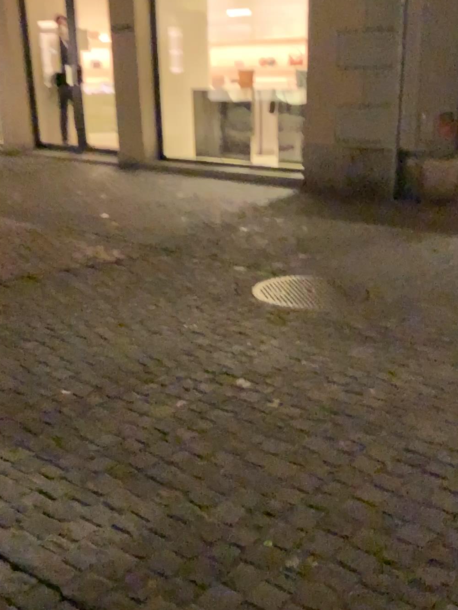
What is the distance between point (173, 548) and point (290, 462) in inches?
22.8

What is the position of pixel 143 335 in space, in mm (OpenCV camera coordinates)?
(-442, 159, 3757)

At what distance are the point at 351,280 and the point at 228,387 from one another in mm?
1905

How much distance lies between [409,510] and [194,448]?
792mm

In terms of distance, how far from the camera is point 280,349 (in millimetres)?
3539

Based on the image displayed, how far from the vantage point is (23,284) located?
4.62 m

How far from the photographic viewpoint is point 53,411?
2901mm

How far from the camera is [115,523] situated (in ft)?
7.12

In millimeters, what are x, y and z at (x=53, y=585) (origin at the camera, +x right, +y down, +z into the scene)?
(-464, 744, 1909)

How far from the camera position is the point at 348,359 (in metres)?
3.40

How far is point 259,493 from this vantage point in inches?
90.6

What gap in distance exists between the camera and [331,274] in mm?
4908

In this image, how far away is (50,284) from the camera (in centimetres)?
463

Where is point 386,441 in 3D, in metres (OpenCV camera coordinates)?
(0.57, 0.49, 2.60)

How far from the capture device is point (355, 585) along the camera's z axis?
188cm
